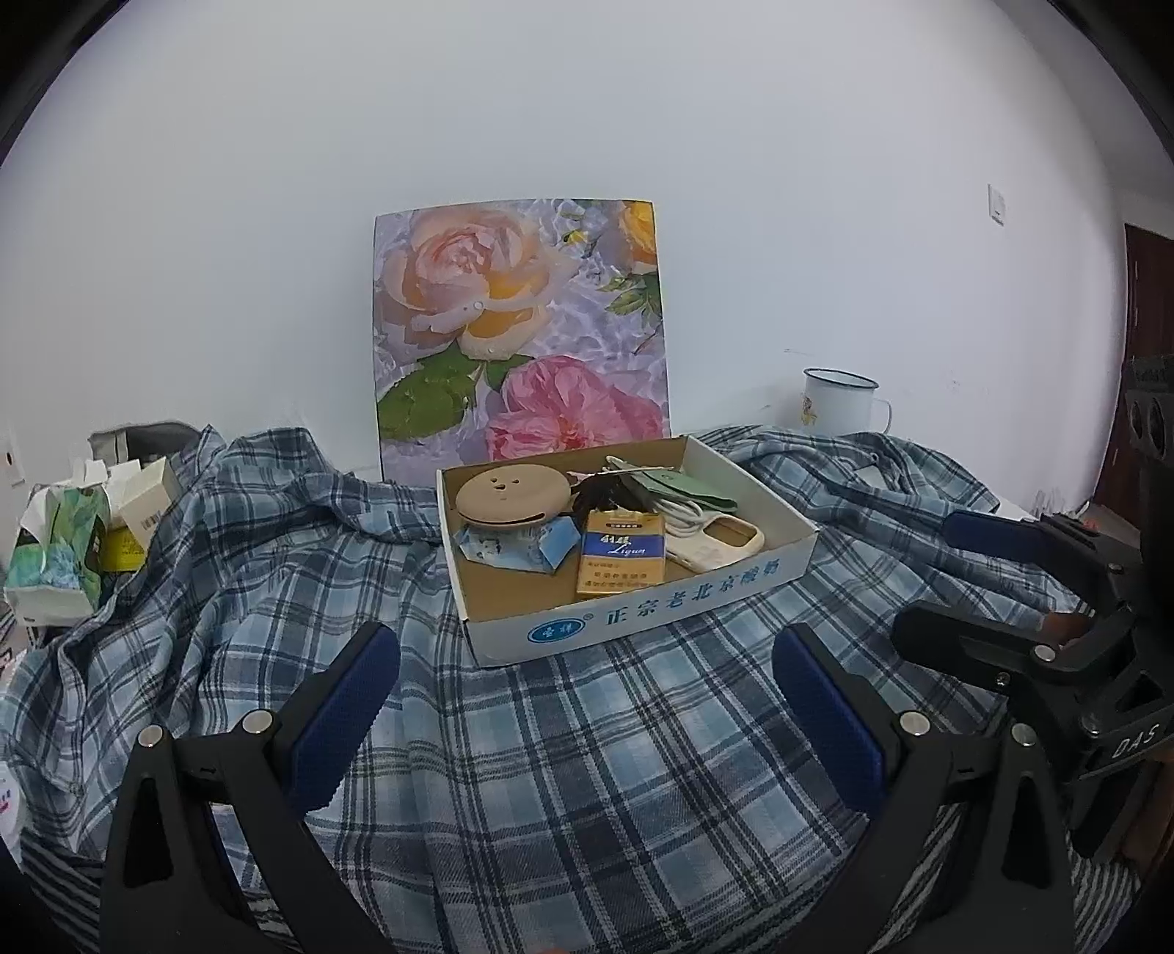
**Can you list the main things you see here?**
Flower picture, open box of small items, mug, plaid cloth, tissue pack, gripper jaws, wall switch.

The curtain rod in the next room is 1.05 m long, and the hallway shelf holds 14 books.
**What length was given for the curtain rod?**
The curtain rod's length was given as 1.05 m.

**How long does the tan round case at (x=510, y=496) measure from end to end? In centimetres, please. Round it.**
The longest measurement of the tan round case at (x=510, y=496) is around 9 cm.

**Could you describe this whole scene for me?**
A shallow open box holding assorted small items sits on a rumpled blue plaid cloth, with a colourful flower picture leaning against a white wall behind it. A mug stands to the right and some tissue packaging lies to the left. Dark gripper jaws with blue pads reach in from the bottom and right.

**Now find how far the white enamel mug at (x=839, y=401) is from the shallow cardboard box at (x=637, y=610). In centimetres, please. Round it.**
From the shallow cardboard box at (x=637, y=610) to the white enamel mug at (x=839, y=401) it is 41 cm.

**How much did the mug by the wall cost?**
Can't tell from the photo.

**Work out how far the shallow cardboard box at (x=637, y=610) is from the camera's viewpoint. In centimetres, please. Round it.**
The image puts the shallow cardboard box at (x=637, y=610) at a depth of 24 cm.

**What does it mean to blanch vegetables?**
Boil briefly, then chill in ice water.

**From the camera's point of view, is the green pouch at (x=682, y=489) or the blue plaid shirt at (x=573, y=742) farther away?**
In terms of distance to the camera, between the blue plaid shirt at (x=573, y=742) and the green pouch at (x=682, y=489) the larger belongs to the green pouch.

